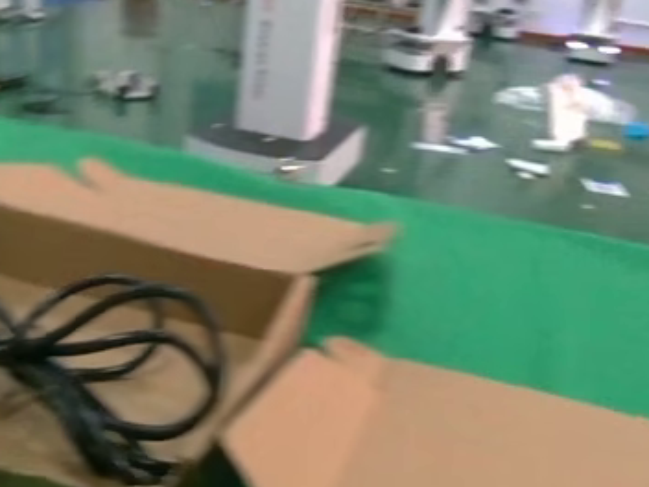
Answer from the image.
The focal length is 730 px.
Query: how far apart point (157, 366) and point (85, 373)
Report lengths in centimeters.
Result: 4.4 centimeters.
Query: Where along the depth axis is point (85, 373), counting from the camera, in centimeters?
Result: 40.2 centimeters.
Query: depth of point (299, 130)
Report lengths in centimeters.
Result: 260.4 centimeters.
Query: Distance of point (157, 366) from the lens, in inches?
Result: 16.9 inches.
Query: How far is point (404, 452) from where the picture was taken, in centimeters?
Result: 34.3 centimeters.
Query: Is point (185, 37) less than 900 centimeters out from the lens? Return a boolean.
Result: True
